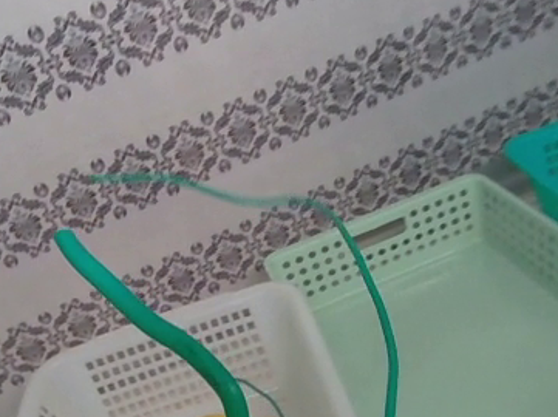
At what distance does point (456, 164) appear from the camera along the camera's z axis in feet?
2.498

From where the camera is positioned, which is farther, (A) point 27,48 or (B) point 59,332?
(B) point 59,332

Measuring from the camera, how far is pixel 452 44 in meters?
0.695

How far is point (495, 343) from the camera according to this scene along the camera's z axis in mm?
567

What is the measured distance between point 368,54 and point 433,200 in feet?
0.559

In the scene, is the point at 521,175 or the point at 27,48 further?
the point at 521,175

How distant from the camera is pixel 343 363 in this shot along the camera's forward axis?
596mm

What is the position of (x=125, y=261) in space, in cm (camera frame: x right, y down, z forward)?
(-16.4, 5.7, 64.2)

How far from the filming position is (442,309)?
2.042ft

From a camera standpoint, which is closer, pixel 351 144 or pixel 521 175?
pixel 351 144

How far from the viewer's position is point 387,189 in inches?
28.96

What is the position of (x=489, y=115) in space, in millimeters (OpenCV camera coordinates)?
(252, -112, 752)

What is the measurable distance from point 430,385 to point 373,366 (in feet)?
0.191

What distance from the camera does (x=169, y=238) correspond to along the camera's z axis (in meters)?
0.652

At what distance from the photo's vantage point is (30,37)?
0.529 metres

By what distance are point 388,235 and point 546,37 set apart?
31.1 centimetres

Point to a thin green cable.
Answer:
(161, 329)

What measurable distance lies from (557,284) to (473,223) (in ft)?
0.414
